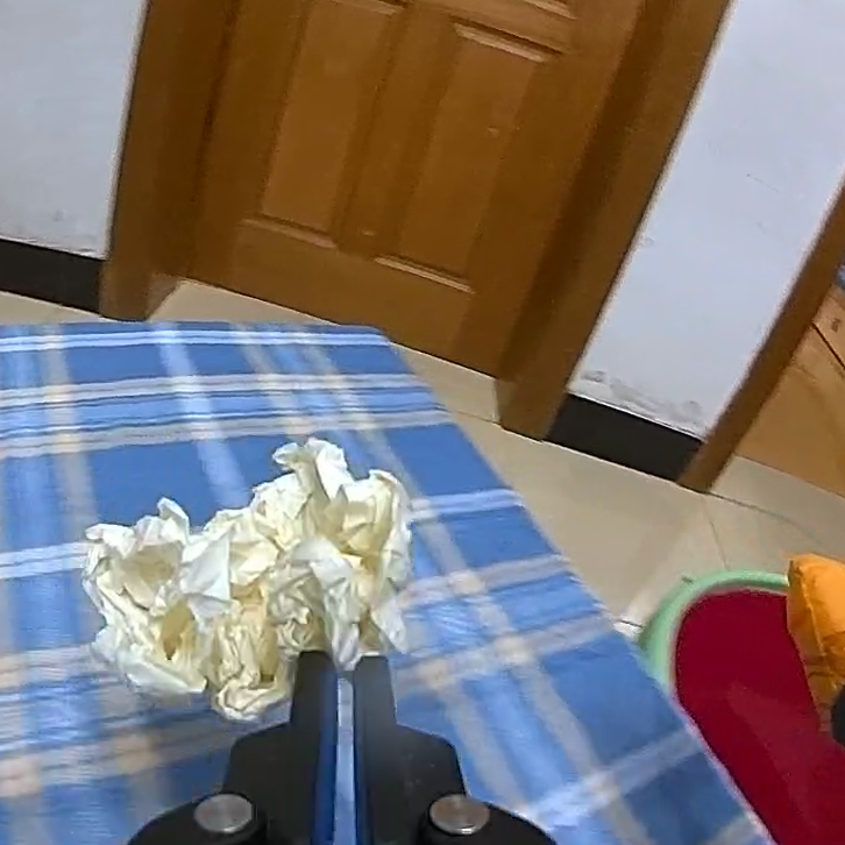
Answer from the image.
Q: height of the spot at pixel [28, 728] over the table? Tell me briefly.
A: It's 0.0 centimeters up.
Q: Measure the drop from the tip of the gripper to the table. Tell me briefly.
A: The drop is 9.6 centimeters.
